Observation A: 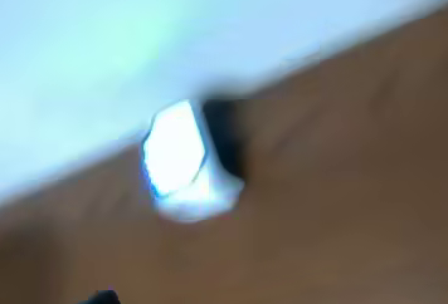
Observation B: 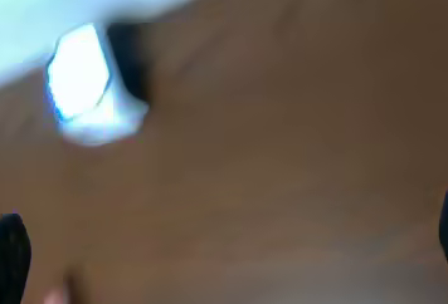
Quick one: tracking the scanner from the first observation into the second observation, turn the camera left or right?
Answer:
left
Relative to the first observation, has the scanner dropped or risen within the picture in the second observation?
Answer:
risen
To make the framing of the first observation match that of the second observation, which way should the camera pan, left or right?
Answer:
right
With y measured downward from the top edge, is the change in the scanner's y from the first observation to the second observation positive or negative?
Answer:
negative
